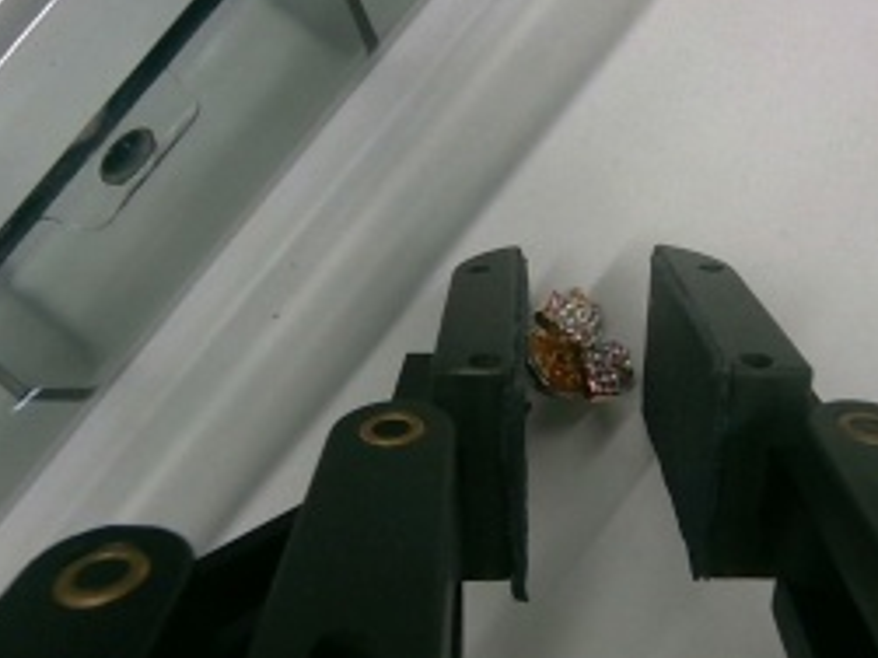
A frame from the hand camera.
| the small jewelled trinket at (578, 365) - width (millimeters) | 11 |
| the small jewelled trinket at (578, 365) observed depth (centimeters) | 10 |
